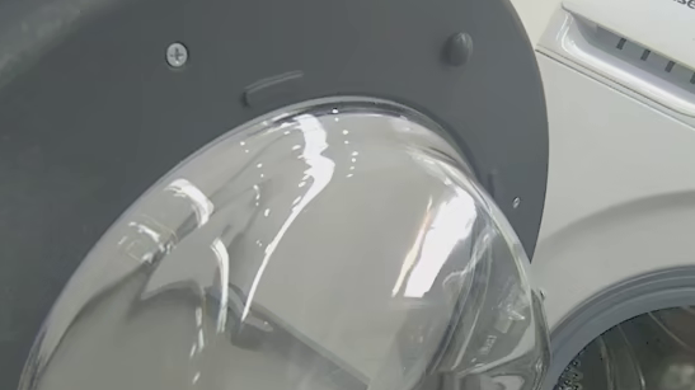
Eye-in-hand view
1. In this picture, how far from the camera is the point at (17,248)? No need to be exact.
20 cm
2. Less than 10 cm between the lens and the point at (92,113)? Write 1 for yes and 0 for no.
0
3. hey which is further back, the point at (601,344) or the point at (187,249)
the point at (601,344)
